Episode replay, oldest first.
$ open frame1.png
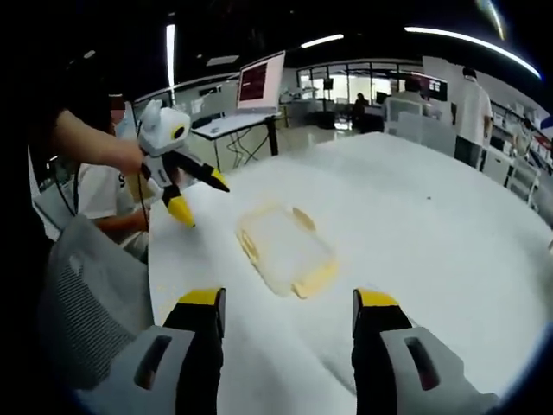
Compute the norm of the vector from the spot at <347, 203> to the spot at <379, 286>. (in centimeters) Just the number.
19.4
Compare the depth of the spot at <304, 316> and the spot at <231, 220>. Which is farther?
spot at <231, 220>
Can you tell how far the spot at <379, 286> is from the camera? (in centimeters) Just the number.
20.2
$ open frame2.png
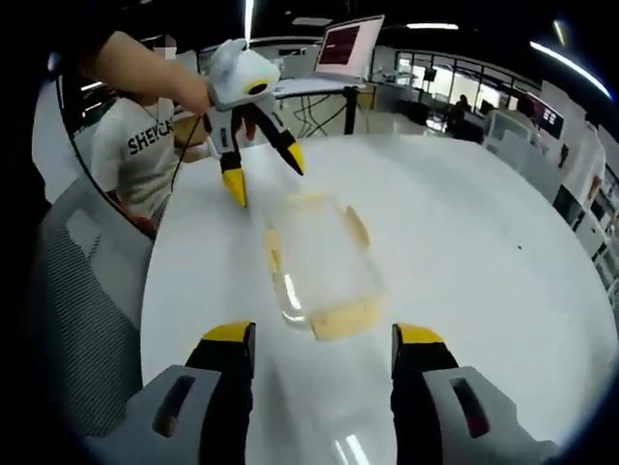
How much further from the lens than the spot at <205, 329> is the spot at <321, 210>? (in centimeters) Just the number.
12.2
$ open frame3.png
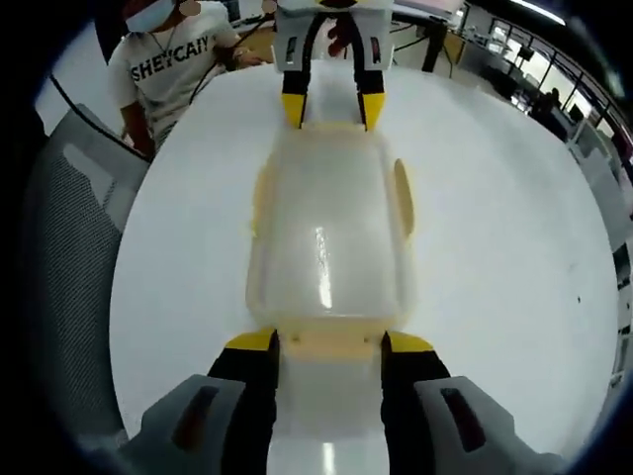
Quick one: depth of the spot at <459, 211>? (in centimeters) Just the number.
15.7
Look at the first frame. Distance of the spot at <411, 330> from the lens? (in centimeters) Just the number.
4.9
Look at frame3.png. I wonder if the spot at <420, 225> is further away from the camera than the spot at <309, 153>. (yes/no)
no
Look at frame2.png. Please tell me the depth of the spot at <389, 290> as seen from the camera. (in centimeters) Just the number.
20.2
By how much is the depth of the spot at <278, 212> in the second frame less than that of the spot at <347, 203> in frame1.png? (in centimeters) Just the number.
7.4
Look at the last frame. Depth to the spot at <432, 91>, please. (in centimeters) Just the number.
25.7
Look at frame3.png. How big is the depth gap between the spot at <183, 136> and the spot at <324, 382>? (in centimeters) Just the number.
9.9
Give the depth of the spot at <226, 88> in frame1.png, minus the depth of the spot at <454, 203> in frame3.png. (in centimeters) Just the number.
419.8
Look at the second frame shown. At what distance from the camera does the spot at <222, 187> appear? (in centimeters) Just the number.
33.8
